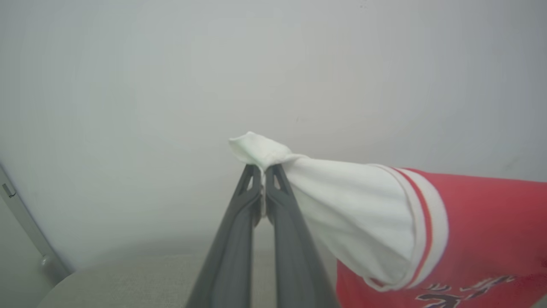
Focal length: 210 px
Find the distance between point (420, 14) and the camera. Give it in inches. Around 15.5 inches.
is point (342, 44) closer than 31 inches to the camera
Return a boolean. True
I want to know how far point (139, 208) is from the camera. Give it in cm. Around 53.3 centimeters.
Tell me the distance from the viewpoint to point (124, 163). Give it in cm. Around 47.9 centimeters.
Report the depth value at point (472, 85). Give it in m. Around 0.461 meters.
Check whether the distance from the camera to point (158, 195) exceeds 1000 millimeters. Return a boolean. False
